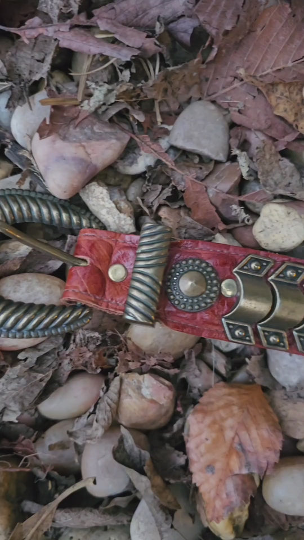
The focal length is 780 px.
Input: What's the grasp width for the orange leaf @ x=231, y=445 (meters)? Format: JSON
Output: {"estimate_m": 0.046}
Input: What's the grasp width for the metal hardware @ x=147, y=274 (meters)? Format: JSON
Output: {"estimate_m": 0.014}
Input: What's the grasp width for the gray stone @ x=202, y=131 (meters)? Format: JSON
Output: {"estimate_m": 0.030}
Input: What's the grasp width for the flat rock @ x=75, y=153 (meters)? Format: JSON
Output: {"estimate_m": 0.045}
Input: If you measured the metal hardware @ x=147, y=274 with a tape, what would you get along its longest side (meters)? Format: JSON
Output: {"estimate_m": 0.048}
